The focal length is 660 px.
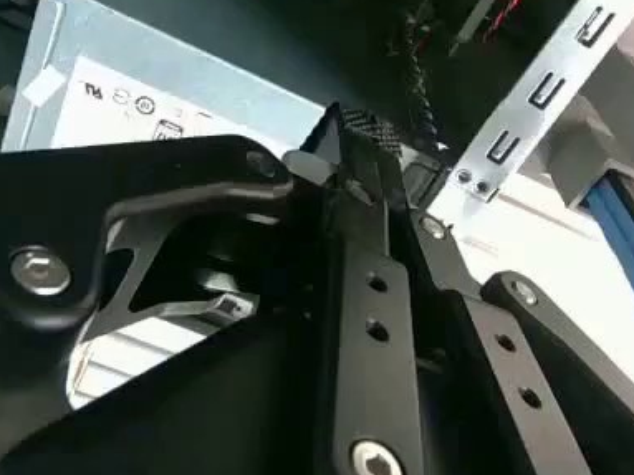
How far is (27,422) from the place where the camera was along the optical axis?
2.70 inches

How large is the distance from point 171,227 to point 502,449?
0.05 m

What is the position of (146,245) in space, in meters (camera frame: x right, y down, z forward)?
(-0.025, 0.001, 0.097)

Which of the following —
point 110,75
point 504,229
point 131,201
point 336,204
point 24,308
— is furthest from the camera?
point 504,229

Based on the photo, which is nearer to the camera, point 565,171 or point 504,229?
point 565,171

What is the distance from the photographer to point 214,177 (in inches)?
4.04

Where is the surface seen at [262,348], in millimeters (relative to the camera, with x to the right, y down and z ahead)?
(-7, 14, 85)

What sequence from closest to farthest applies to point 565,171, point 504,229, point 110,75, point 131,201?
1. point 131,201
2. point 110,75
3. point 565,171
4. point 504,229

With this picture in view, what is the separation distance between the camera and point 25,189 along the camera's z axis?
0.08 meters

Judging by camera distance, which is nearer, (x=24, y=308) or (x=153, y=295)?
(x=24, y=308)

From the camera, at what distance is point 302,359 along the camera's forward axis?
0.280ft

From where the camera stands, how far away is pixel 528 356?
3.71 inches

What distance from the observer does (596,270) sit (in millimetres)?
453

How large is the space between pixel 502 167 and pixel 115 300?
14.6 cm

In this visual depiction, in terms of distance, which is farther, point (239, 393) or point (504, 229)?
point (504, 229)

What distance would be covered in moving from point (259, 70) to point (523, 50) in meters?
0.08

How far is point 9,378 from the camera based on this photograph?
71mm

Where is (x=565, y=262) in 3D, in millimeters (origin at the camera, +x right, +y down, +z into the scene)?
(168, 16, 449)

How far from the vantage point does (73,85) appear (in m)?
0.21

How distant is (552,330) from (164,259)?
6.4 centimetres

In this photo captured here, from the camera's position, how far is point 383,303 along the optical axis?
91mm

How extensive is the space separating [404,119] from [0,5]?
0.799 feet
